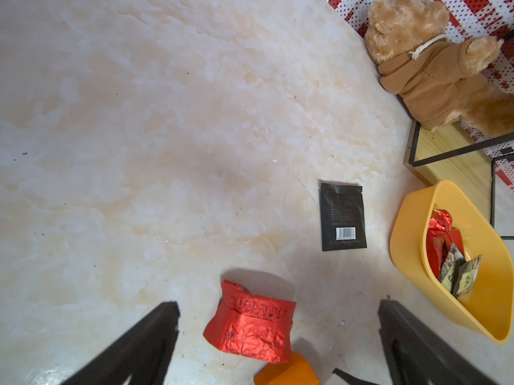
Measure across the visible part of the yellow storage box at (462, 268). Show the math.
Physical span ~ 26.2 cm
Endpoints: (404, 199), (511, 326)
Span in pixels = sqrt((511 - 404)**2 + (326 - 199)**2) = 166 px
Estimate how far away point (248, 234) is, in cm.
25.6
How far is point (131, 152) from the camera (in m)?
0.219
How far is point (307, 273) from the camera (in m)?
0.282
